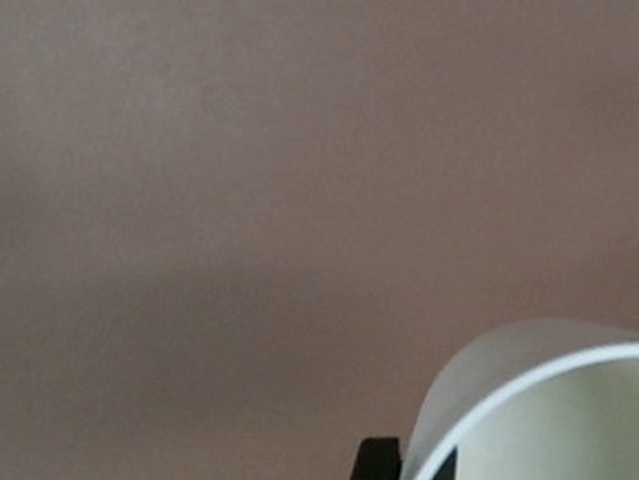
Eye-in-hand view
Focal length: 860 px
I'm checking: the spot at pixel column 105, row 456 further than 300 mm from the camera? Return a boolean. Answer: True
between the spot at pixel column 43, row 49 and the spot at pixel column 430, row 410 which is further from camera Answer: The spot at pixel column 43, row 49.
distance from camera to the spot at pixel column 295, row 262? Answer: Around 386 mm.
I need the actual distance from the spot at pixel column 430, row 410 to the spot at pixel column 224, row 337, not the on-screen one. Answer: Around 236 mm.
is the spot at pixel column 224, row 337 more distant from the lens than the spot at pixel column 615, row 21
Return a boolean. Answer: True
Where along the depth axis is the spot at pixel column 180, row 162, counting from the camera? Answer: Around 387 mm.
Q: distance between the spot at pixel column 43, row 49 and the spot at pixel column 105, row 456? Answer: Around 187 mm.
